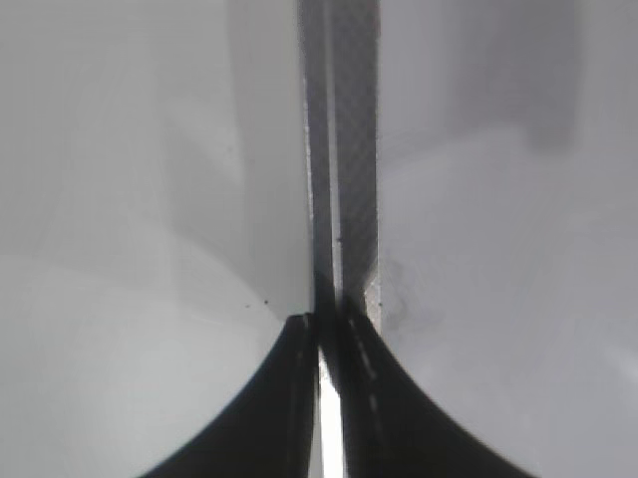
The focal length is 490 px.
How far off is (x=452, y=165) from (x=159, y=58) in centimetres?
6.9

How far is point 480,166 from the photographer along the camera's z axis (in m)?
0.113

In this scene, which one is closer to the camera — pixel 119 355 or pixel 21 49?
pixel 21 49

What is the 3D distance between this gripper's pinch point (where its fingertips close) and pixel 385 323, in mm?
18

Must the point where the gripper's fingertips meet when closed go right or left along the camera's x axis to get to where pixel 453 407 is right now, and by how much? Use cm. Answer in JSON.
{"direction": "right", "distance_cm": 3.3}

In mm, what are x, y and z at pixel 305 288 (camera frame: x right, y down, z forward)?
(-3, 16, 121)

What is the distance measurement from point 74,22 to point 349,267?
0.079 m

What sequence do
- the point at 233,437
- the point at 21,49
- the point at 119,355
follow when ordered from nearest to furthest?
the point at 233,437 → the point at 21,49 → the point at 119,355

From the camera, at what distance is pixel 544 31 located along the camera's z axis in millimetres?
104

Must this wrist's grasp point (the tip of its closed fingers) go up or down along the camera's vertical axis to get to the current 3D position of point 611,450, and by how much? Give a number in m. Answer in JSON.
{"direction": "down", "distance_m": 0.028}

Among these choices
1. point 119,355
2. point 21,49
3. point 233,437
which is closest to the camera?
point 233,437

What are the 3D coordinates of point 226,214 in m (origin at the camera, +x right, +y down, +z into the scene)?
(-0.022, -0.002, 0.115)

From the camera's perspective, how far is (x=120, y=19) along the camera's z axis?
103mm

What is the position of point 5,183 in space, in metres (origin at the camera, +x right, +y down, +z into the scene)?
(-0.071, -0.009, 0.112)

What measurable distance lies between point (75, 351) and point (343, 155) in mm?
83

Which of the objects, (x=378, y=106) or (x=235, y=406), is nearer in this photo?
(x=235, y=406)

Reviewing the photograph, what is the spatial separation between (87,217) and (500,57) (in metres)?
0.099

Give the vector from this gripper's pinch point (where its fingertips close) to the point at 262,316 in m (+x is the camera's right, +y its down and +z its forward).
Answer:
(-0.017, -0.012, 0.003)

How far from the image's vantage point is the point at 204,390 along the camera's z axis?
0.422 ft

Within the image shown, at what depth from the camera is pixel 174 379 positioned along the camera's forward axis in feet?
0.419

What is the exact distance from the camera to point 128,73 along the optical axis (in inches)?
4.17

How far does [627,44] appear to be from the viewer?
0.105 m

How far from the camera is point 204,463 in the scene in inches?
2.47

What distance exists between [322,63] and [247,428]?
0.239 ft

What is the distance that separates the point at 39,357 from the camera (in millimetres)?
125

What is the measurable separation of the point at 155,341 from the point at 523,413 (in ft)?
0.323
